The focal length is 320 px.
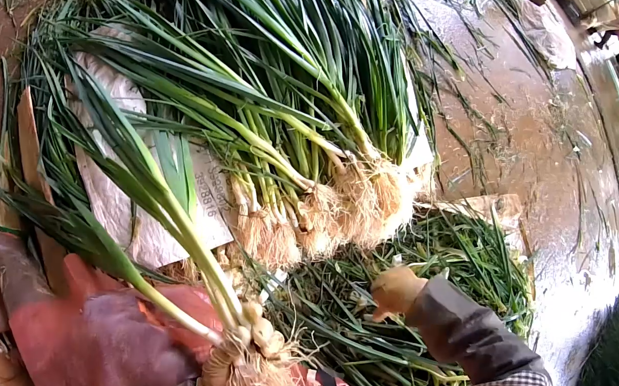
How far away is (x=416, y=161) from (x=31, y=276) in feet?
3.165

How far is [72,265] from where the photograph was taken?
0.377m

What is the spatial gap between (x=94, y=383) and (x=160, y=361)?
0.099 metres

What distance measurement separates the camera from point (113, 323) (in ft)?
0.959

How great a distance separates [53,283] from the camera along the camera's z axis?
0.499 meters

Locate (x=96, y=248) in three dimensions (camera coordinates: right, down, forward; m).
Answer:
(-0.324, 0.079, 0.397)

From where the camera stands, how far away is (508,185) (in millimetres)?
1084

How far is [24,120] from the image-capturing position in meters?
0.499

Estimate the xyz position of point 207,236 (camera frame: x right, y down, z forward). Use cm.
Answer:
(-18.7, 8.0, 55.8)

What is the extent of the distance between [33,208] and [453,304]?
2.827 ft

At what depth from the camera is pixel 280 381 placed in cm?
27.8

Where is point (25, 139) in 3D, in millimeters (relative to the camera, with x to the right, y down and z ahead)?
(-655, -155, 511)

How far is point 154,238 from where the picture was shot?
0.520 metres

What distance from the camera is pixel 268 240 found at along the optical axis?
59.8 cm

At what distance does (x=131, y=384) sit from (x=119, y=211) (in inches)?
12.94

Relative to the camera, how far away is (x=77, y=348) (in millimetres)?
273

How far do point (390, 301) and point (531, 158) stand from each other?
3.995 ft
